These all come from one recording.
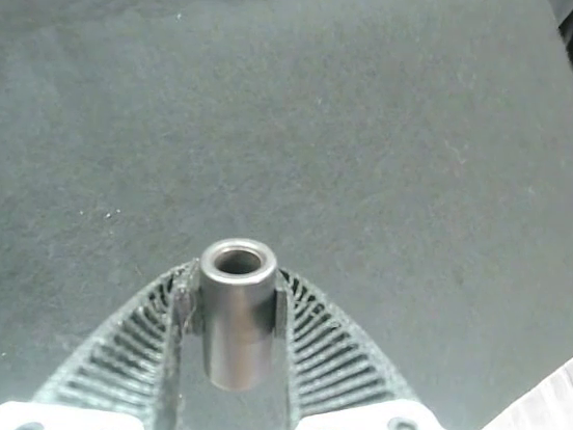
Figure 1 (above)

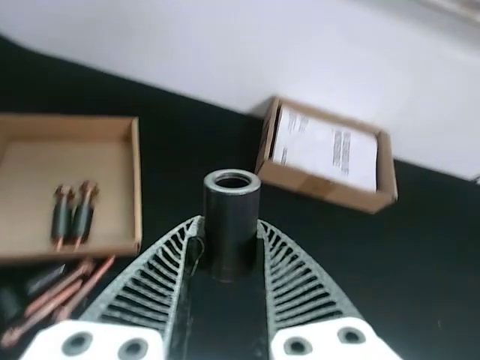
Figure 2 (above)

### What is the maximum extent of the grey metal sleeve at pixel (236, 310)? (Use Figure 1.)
It comes to about 0.043 m.

